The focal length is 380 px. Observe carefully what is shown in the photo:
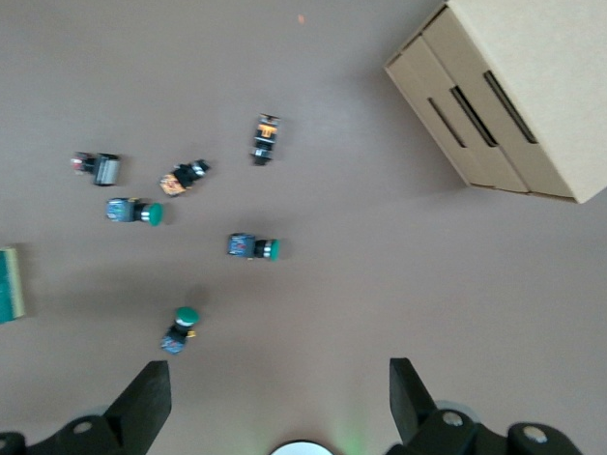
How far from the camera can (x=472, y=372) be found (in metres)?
0.689

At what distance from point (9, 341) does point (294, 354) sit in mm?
503

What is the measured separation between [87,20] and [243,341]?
1.877 feet

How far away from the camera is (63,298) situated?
0.642m

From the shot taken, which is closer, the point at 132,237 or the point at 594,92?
the point at 594,92

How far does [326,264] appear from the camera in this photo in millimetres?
645

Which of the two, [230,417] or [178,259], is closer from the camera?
[178,259]

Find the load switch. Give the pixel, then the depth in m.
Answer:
[5,284], 0.607 m

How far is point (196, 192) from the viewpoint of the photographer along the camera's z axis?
0.616m

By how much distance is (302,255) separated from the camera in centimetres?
64.1

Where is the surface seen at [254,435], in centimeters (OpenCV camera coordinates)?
(-9.2, 39.3, 70.0)

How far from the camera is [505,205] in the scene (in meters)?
0.634

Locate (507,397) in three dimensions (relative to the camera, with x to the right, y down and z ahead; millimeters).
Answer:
(388, 323, 700)

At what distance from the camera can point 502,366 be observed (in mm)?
689

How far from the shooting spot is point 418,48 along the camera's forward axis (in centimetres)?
45.0

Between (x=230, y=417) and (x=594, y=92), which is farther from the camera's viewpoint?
(x=230, y=417)

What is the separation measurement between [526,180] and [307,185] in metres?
0.314

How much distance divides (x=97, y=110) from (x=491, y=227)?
0.679 m
